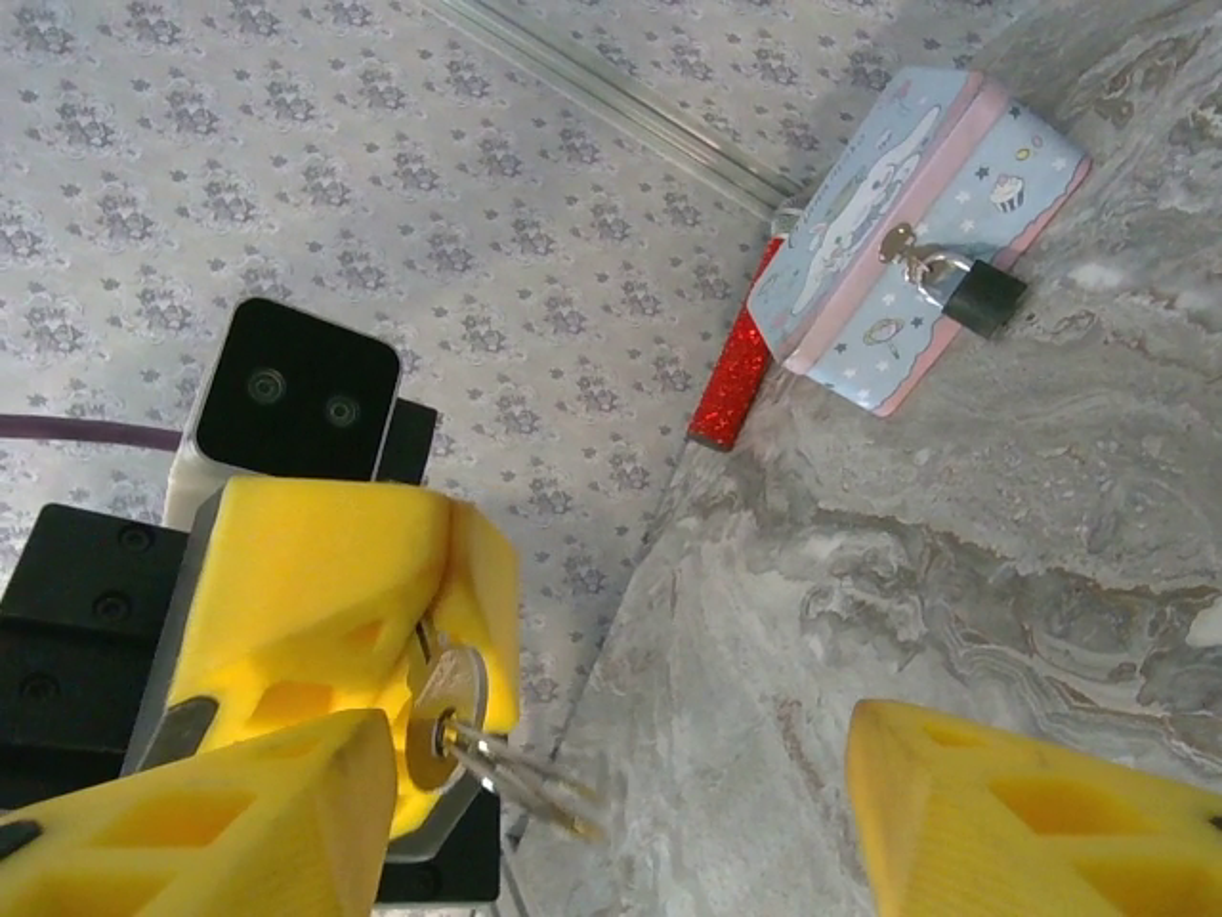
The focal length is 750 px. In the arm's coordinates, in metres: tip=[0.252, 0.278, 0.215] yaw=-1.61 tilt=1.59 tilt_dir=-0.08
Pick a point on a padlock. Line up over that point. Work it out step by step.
Padlock: pixel (978, 297)
Going straight down, the gripper lands: right of the picture
Offset right in the picture ≈ 0.092 m (measured in the arm's xy plane; from this camera angle, the point appears left of the landing spot)
Offset up in the picture ≈ 0.307 m
Picture right, in the arm's axes = (cos(yaw), sin(yaw)) = (cos(-1.61), sin(-1.61)) = (-0.039, -0.999)
Picture up, in the arm's axes = (-sin(yaw), cos(yaw)) = (0.999, -0.039)
Move = offset right × picture right + offset up × picture up = 0.092 × (-0.039, -0.999) + 0.307 × (0.999, -0.039) = (0.303, -0.104) m
Target = tip + move = (0.252, 0.278) + (0.303, -0.104) = (0.555, 0.174) m
Distance to move = √(0.303² + (-0.104)²) = 0.320 m
Lined up before moving (within 0.02 m)? 0.320 ≥ 0.02, so no
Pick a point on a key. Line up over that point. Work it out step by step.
Key: pixel (453, 688)
Going straight down, the gripper lands: right of the picture
Offset right in the picture ≈ -0.007 m
Offset up in the picture ≈ 0.006 m
Picture right, in the arm's axes = (cos(yaw), sin(yaw)) = (cos(-1.61), sin(-1.61)) = (-0.039, -0.999)
Picture up, in the arm's axes = (-sin(yaw), cos(yaw)) = (0.999, -0.039)
Move = offset right × picture right + offset up × picture up = -0.007 × (-0.039, -0.999) + 0.006 × (0.999, -0.039) = (0.006, 0.007) m
Target = tip + move = (0.252, 0.278) + (0.006, 0.007) = (0.258, 0.285) m
Distance to move = √(0.006² + 0.007²) = 0.009 m
Lined up before moving (within 0.02 m)? 0.009 < 0.02, so yes
